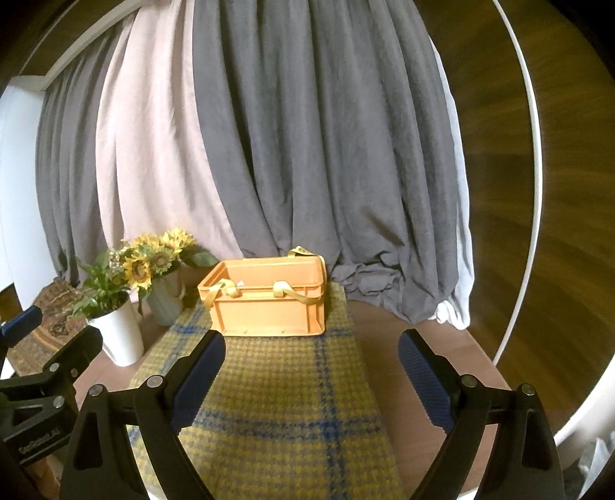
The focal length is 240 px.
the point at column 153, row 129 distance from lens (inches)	21
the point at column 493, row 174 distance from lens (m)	0.37
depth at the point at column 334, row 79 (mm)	502
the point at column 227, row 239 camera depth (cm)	74
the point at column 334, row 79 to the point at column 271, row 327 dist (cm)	68
